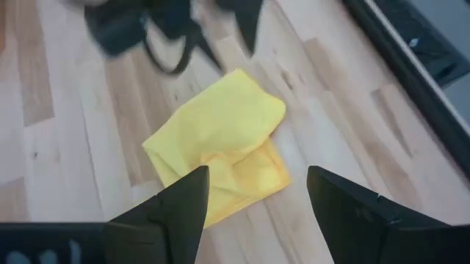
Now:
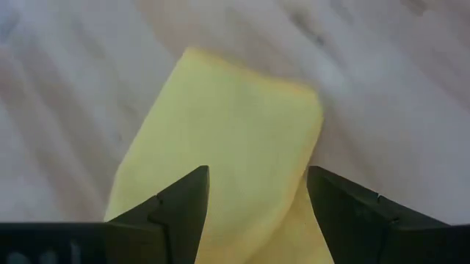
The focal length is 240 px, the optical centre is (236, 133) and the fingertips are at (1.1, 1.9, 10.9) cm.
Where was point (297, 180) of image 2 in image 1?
[268, 134]
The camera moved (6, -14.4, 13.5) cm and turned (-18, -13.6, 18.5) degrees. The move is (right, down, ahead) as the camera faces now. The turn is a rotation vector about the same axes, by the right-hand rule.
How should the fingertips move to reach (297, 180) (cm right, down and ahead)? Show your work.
In image 1: (268, 134)
Lens distortion: small
Without the rotation = (268, 134) rotated by (18, 13.6, -18.5) degrees = (318, 33)
Shift in y = 33 - 180 = -147 px
Pixels from centre = 33 - 133 = -100 px
Depth = (focal length * move down - pixels from centre * move ahead) / shift = (240 * (-14.4) - (-100) * 13.5) / (-147) = (-3456 - (-1350)) / (-147) = -2106 / (-147) = 14.3 cm
Right of the camera = (x - centre x) * depth / focal length = (297 - 236) * 14.3 / 240 = 3.6 cm
Down from the camera = (y - centre y) * depth / focal length = (180 - 133) * 14.3 / 240 = 2.8 cm
From the fingertips = (right, down, depth) - fingertips = (3.6, 2.8, 14.3) - (1.1, 1.9, 10.9) = (2.5, 0.9, 3.4) cm
Would the fingertips close on that exact spot? no
